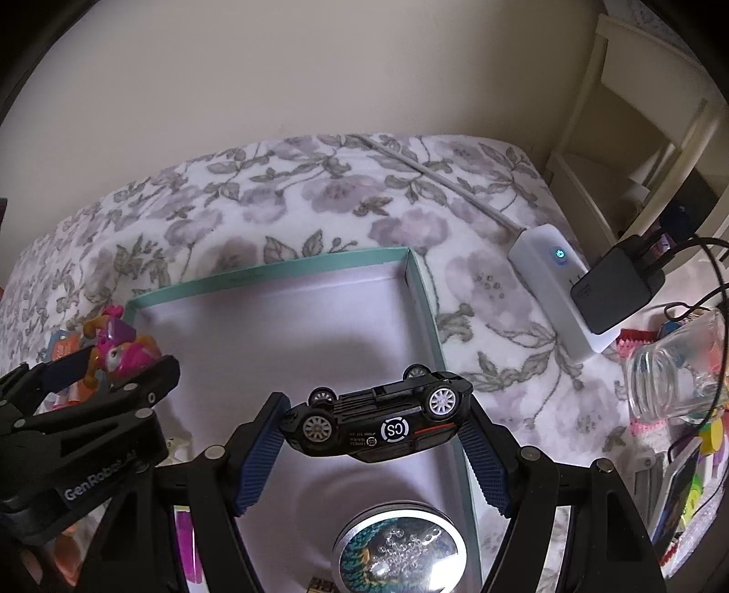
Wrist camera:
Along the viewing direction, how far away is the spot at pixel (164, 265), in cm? 21.5 cm.
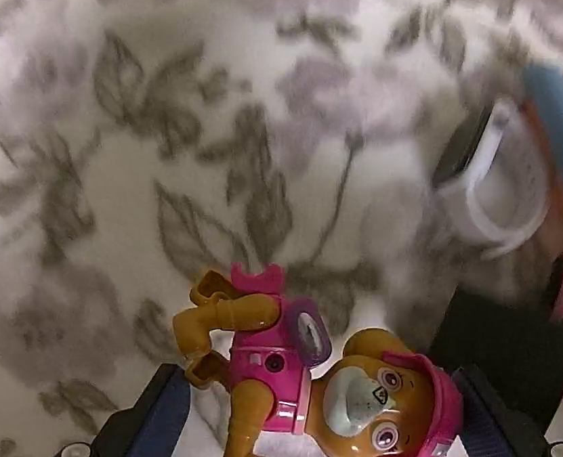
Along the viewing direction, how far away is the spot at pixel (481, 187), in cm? 16.5 cm.
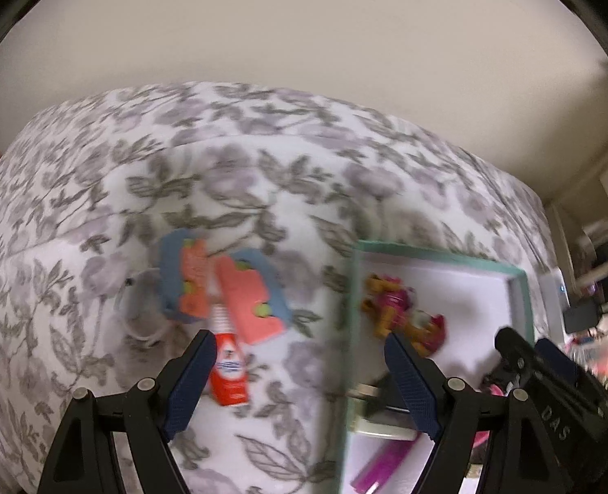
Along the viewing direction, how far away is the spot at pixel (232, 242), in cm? 21.0 cm.
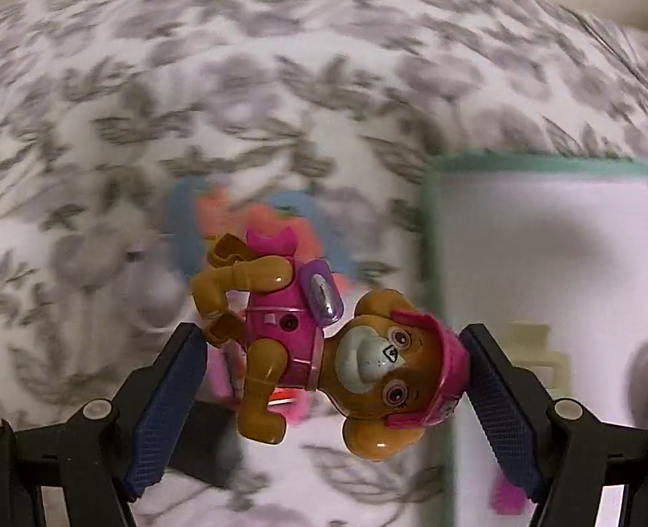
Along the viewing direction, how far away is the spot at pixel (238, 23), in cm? 29.5 cm.
